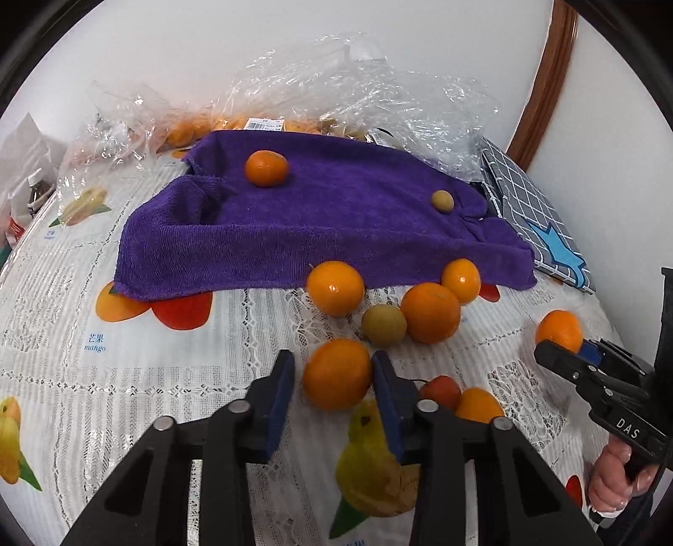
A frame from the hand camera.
> Which sits in front relative to the camera, the point at (337, 111) or the point at (317, 494)?
The point at (317, 494).
> Tell me the distance from the camera to the point at (485, 331).
Approximately 17.7 cm.
> Estimate the distance that separates the point at (485, 331) and the point at (414, 481).
Approximately 12.9 cm.
> the point at (372, 416) further from lens than the point at (257, 475)
Return a boolean.
True
